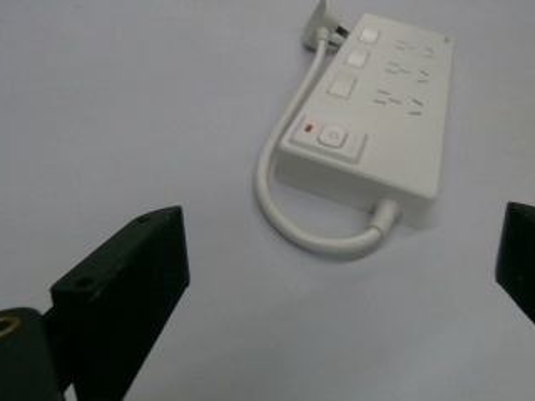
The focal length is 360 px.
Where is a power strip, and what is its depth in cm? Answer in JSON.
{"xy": [360, 146], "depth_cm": 19.4}
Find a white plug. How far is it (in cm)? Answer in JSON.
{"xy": [325, 19], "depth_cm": 29.7}
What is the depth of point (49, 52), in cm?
26.3
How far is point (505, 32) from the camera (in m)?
0.414
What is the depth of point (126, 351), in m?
0.071
